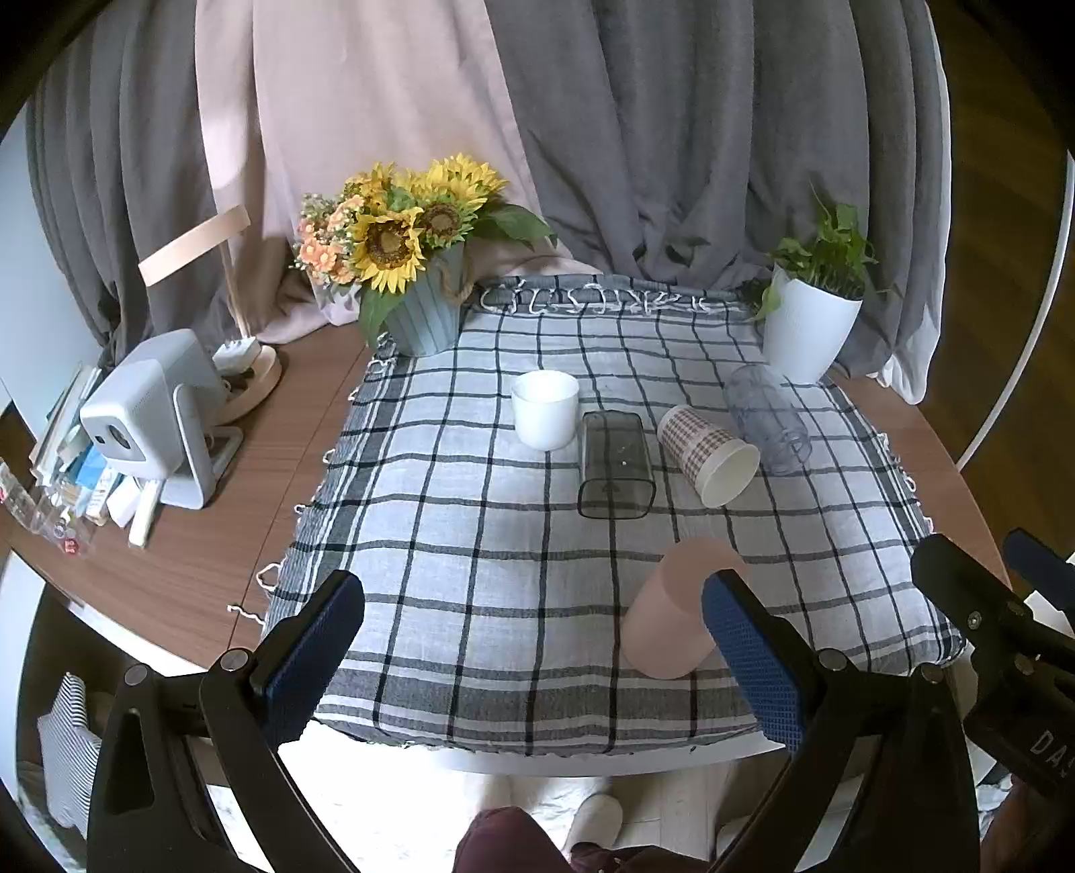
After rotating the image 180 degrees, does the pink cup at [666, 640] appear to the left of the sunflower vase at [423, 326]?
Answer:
Yes
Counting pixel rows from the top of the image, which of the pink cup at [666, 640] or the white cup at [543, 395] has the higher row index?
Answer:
The pink cup
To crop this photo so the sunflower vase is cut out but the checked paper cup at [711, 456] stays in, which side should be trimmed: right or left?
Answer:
Left
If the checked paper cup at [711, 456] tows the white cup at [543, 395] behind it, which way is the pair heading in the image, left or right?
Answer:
Right
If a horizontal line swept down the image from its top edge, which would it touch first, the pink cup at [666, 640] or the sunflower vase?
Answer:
The sunflower vase
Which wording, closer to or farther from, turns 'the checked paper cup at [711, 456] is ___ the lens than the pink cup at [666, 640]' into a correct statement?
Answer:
Farther from
